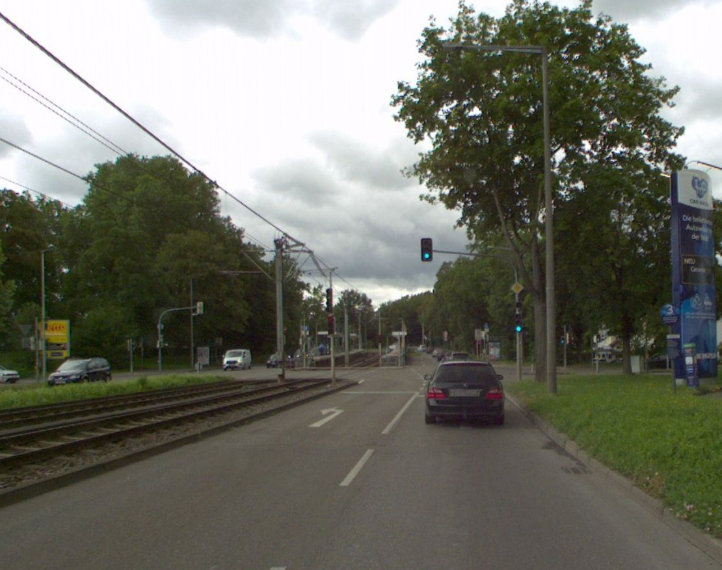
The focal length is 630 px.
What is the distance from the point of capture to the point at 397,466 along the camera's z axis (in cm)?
877

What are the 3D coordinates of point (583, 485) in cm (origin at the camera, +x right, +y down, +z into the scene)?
(267, 236, 707)

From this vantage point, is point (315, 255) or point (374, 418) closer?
point (374, 418)

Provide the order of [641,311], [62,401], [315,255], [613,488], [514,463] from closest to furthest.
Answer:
[613,488] → [514,463] → [62,401] → [641,311] → [315,255]

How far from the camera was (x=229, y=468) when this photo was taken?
872cm

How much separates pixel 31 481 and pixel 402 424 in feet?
26.0

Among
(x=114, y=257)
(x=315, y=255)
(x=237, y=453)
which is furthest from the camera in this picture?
(x=114, y=257)

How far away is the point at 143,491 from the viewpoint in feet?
24.4

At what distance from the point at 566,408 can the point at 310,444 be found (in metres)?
5.92

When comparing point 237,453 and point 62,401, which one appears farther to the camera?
point 62,401

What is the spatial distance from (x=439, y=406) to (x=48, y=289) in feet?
222

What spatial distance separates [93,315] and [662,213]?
53.2 m

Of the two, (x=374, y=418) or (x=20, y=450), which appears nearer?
(x=20, y=450)

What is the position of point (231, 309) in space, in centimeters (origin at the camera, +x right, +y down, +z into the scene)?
(-1487, 317, 7773)

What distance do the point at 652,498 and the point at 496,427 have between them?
7.35 metres

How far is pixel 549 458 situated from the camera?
356 inches

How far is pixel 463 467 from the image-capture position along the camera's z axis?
28.2 ft

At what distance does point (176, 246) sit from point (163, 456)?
71.9 m

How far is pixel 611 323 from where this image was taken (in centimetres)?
2609

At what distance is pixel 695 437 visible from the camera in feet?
23.2

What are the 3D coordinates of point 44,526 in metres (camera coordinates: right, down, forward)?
(-2.85, 2.20, 5.96)

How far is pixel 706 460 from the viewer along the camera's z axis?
19.6 feet

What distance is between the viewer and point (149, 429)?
12.4m
